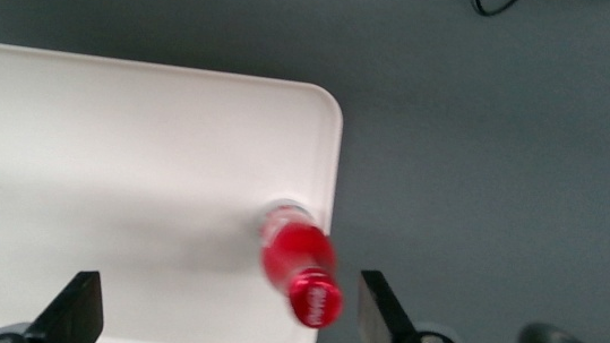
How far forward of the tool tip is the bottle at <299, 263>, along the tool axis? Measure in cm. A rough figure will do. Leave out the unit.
9
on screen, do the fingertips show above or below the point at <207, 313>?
above
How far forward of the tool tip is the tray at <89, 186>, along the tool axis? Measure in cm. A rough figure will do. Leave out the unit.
22
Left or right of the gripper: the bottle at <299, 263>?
right
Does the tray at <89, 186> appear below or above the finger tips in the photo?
above
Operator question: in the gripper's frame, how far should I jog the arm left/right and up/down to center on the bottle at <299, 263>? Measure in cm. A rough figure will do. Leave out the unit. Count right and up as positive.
[4, -3]
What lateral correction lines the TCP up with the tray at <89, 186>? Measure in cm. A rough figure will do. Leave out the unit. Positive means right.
-13
